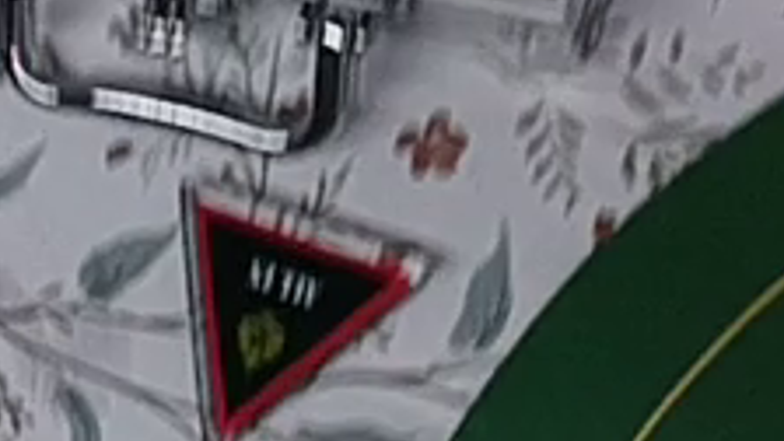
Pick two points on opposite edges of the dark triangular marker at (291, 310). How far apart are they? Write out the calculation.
True size ≈ 5.5 cm
Edge pixels: (194, 321), (407, 299)
Apparent size = √((407 - 194)² + (321 - 299)²) = 214 px
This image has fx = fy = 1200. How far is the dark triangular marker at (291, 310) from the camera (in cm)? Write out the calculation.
Distance = focal length × true size / apparent size = 1200 × 5.5 / 214 = 30.8 cm
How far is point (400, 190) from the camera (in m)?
0.301
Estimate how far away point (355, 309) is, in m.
0.291
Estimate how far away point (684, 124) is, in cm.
29.9
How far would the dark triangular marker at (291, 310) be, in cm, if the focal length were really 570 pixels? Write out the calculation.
Distance = focal length × true size / apparent size = 570 × 5.5 / 214 = 14.6 cm
